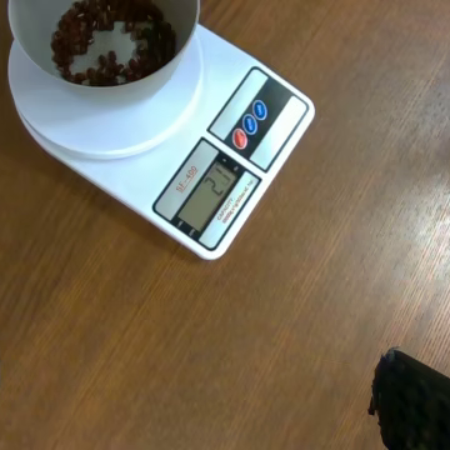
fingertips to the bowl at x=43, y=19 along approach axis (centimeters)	24.5
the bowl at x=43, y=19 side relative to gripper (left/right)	left
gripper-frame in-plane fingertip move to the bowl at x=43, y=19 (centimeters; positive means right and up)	(-10.4, 7.8)
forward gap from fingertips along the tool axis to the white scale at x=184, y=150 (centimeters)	22.5
